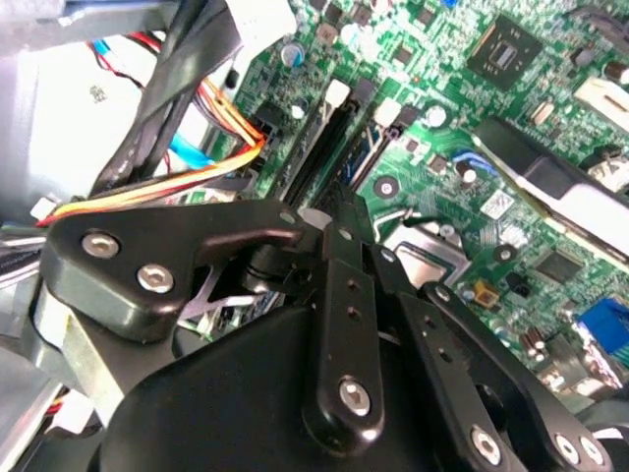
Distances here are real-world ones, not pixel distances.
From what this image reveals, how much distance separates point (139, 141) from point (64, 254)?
61mm

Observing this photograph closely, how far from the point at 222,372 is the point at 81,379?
0.030m

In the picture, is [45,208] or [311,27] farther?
[45,208]

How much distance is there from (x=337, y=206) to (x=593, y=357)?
0.185 m

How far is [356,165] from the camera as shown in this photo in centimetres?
16.5

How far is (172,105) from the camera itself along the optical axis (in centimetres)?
12.2

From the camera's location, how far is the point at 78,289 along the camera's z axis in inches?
2.77

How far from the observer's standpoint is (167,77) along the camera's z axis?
0.330 ft

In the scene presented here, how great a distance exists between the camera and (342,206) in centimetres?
15.0

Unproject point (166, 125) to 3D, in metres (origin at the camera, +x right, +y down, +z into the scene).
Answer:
(-0.048, -0.035, 0.126)

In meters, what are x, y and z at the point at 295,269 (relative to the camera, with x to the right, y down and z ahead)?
(-0.005, 0.011, 0.113)

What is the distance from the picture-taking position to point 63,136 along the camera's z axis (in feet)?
0.649

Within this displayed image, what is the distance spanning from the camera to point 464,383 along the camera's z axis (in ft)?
0.265

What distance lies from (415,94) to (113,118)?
14.4 cm

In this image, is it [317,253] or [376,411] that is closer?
[376,411]

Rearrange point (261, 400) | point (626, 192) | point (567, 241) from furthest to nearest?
point (567, 241), point (626, 192), point (261, 400)

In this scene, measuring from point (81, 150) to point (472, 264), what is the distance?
214 mm

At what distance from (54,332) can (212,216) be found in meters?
0.043

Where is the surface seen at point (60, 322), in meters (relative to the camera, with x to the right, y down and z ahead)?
(-0.049, 0.017, 0.075)

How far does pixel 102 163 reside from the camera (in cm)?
20.2

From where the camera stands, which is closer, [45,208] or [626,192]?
[626,192]

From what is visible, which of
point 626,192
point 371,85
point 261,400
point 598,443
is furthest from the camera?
point 626,192

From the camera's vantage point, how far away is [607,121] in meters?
0.164
